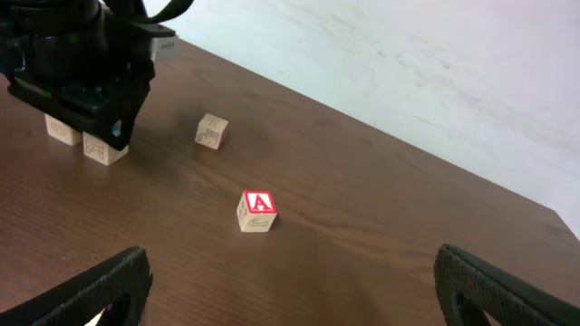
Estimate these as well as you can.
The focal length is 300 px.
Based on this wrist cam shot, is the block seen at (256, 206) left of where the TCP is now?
Yes
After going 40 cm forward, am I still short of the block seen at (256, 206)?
No
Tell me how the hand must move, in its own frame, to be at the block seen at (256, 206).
Left 3.1 cm, down 8.9 cm, forward 17.2 cm
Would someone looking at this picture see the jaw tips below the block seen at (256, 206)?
Yes
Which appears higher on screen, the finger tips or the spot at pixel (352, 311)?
The finger tips
